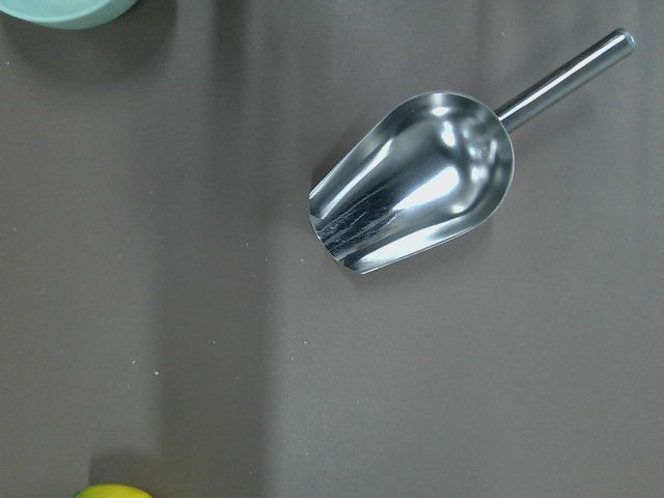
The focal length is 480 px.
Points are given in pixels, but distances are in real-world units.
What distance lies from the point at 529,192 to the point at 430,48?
0.130m

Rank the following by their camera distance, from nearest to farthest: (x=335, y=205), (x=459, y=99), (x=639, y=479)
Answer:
(x=459, y=99), (x=335, y=205), (x=639, y=479)

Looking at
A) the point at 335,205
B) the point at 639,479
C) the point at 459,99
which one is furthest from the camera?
the point at 639,479

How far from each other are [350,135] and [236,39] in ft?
0.364

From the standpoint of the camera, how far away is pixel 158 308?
0.368m

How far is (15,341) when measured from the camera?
1.219ft

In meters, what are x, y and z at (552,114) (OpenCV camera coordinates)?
(0.163, -0.099, 0.356)

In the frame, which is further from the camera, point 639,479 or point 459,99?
point 639,479

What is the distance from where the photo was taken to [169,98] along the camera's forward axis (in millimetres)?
361

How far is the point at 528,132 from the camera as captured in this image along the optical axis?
0.357m

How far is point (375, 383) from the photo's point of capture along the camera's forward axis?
368mm

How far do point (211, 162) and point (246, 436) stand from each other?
0.697 feet

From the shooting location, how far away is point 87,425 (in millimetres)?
374

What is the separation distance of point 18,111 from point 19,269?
12.0cm

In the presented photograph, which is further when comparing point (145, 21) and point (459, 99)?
point (145, 21)

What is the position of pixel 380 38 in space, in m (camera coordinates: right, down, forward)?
(0.035, -0.155, 0.356)

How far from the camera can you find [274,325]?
367 millimetres

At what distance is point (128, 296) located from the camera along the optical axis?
0.368m

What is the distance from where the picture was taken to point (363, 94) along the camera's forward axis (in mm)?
358

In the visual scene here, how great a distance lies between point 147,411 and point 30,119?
0.240m

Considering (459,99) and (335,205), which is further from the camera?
(335,205)

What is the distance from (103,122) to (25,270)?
0.422 feet

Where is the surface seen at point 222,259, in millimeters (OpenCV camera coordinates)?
(-84, 10, 366)
